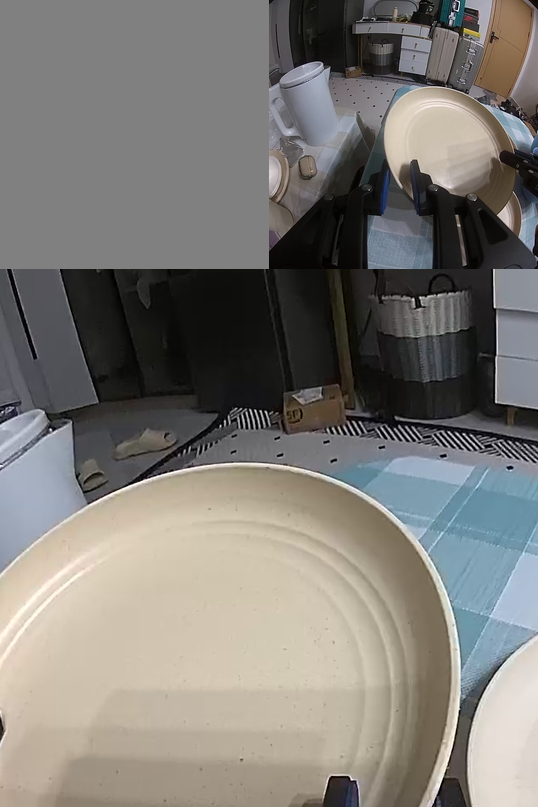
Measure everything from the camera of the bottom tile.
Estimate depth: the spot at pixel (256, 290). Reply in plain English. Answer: Somewhere near 1.93 m.
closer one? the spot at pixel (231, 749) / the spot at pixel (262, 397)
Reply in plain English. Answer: Looks like the spot at pixel (231, 749).
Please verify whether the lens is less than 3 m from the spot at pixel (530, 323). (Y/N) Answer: Y
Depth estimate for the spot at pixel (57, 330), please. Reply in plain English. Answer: I'd estimate 2.91 m.
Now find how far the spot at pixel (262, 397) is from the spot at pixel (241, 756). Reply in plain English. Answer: Around 2.19 m, point to point.
